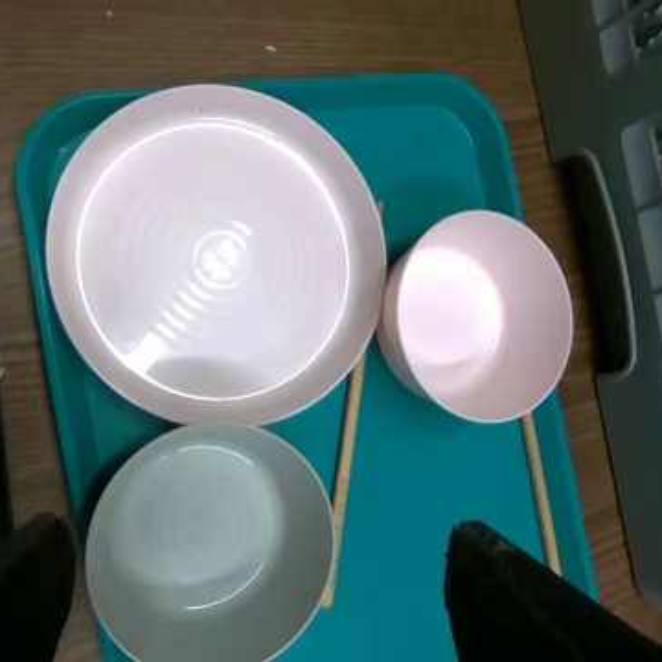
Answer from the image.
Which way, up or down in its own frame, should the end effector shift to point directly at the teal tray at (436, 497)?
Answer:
Down.
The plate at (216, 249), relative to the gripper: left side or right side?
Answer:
Left.
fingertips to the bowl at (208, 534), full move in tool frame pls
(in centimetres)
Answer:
2.9 centimetres left, 16.5 centimetres down, 16.9 centimetres forward.
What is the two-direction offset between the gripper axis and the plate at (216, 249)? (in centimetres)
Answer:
2.6 centimetres left, 3.4 centimetres down.
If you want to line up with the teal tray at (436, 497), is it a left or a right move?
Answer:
Right.
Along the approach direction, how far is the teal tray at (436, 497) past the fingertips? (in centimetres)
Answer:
21.7 centimetres.
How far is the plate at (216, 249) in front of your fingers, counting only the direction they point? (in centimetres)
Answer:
25.3 centimetres.
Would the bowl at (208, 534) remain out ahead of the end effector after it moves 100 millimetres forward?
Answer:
Yes.
